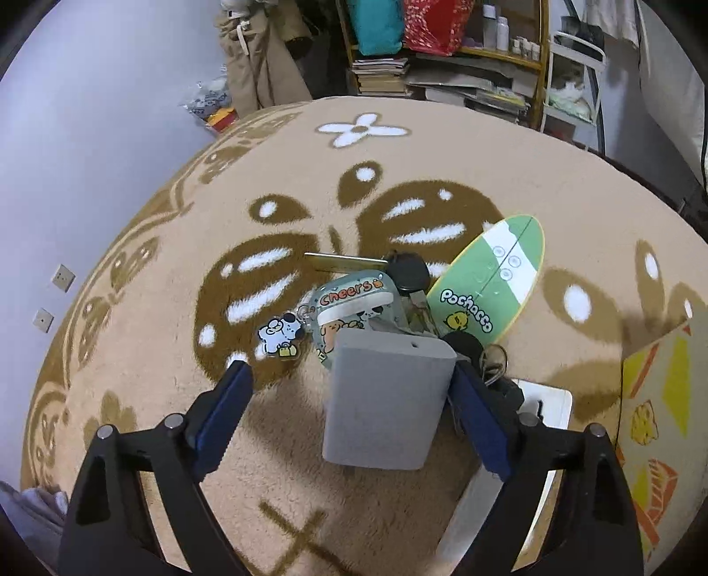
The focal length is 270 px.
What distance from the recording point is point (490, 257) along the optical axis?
163 millimetres

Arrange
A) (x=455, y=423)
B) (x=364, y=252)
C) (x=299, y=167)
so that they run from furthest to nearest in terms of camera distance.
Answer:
1. (x=299, y=167)
2. (x=364, y=252)
3. (x=455, y=423)

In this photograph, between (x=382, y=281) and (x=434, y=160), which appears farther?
(x=434, y=160)

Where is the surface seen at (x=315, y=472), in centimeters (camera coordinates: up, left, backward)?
(-10.3, 2.0, -12.8)

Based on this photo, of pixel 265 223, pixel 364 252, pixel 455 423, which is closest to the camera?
pixel 455 423

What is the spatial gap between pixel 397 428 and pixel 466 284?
99 mm

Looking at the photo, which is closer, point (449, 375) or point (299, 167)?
point (449, 375)

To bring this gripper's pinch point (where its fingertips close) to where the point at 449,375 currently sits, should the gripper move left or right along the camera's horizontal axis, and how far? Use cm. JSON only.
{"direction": "right", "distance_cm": 4.1}

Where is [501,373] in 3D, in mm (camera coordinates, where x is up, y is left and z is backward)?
(-42, -76, -117)

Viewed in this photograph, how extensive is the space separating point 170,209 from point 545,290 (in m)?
0.418

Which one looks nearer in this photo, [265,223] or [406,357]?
[406,357]

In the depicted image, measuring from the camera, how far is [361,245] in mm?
194

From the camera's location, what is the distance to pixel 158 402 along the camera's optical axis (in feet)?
0.520

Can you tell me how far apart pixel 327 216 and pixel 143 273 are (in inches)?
8.33

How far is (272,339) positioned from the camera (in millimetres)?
170

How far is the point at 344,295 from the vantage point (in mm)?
153

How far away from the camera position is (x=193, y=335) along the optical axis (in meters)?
0.182

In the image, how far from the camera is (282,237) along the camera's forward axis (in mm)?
210

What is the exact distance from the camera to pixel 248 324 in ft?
0.589

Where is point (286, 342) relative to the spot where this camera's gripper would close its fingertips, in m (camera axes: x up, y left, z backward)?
(0.001, 0.040, -0.037)

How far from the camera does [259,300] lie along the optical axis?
0.187 m

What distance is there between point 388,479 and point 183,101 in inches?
50.99

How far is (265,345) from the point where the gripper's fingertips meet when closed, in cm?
6.6

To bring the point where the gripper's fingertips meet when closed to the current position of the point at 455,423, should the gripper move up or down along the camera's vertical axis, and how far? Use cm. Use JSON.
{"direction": "down", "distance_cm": 3.7}

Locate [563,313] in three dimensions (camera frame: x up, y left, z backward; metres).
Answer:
(-0.016, -0.145, -0.143)

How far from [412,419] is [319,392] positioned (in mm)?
65

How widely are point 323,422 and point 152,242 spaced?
0.936 ft
